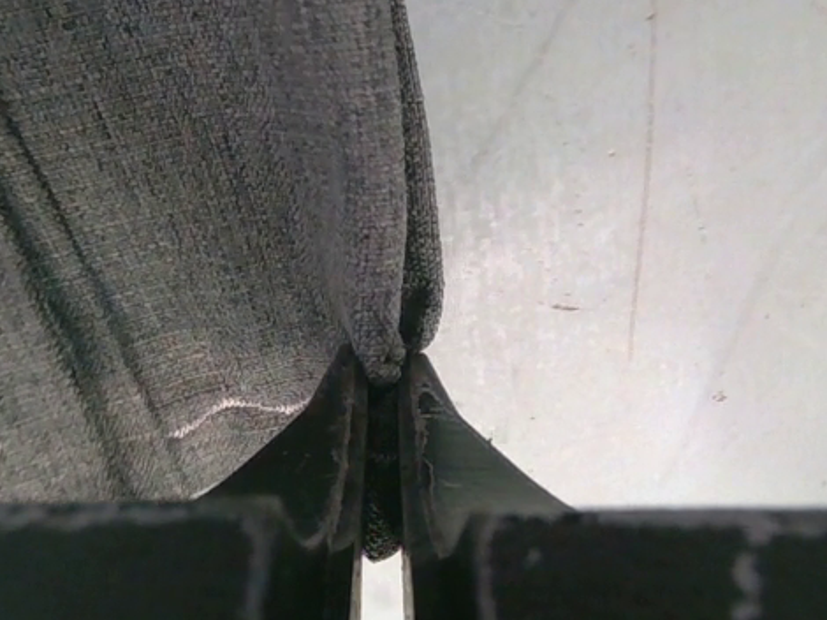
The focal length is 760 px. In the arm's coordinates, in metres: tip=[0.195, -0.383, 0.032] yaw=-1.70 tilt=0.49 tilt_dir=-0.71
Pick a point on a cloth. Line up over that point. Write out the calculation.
Cloth: at (44, 196)
Going straight down, the gripper lands at: (360, 311)
Offset right in the image ≈ -0.060 m
Offset up in the image ≈ 0.033 m
Image right, in the arm's axes = (cos(yaw), sin(yaw)) = (cos(-1.70), sin(-1.70)) = (-0.129, -0.992)
Image up, in the arm's axes = (-sin(yaw), cos(yaw)) = (0.992, -0.129)
Move = offset right × image right + offset up × image up = -0.060 × (-0.129, -0.992) + 0.033 × (0.992, -0.129) = (0.040, 0.055) m
Target = tip + move = (0.195, -0.383) + (0.040, 0.055) = (0.235, -0.328) m
Length of the move = √(0.040² + 0.055²) = 0.068 m
Already lined up (within 0.02 m)? 0.068 ≥ 0.02, so no
